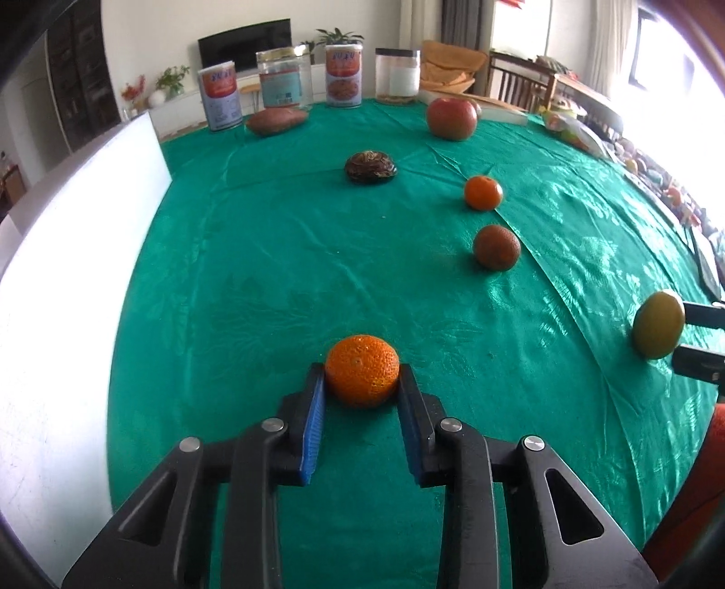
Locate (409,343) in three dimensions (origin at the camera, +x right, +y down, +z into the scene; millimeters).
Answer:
(26, 22, 142)

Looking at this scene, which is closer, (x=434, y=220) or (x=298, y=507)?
(x=298, y=507)

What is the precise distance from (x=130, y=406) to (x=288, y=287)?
124 millimetres

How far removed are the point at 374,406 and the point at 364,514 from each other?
0.163ft

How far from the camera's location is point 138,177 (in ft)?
0.615

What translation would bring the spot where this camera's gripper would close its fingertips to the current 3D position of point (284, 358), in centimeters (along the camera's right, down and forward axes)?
(-3.7, -0.5, 0.6)

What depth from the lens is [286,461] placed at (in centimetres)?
6.7

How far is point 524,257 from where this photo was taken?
18.2 centimetres

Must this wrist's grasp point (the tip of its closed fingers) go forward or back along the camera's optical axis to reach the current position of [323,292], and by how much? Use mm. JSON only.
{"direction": "forward", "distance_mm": 31}

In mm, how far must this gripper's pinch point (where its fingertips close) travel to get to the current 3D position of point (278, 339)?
46

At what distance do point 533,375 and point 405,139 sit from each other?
0.995ft

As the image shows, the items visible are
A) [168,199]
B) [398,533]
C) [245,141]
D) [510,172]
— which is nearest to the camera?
[398,533]

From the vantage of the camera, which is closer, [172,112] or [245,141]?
[245,141]

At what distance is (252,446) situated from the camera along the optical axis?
6.7 centimetres

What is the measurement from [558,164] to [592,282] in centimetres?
26.4

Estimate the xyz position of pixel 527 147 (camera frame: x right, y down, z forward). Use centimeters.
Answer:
(26.7, -24.4, 33.6)

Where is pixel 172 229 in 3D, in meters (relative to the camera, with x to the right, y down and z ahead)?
(-0.166, -0.063, 0.204)

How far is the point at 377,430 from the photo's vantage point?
0.115 metres

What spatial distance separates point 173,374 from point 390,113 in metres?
0.461

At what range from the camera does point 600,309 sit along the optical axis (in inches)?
5.99

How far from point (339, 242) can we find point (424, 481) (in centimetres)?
15.5

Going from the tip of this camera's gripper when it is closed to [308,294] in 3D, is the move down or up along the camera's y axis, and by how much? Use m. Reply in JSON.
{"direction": "up", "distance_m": 0.038}

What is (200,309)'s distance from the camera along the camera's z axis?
154mm

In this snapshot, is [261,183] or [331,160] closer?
[261,183]

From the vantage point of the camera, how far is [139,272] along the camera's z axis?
175mm

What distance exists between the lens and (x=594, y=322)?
0.146 m

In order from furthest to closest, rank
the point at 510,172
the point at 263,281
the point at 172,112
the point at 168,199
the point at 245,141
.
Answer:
the point at 172,112 → the point at 245,141 → the point at 510,172 → the point at 168,199 → the point at 263,281
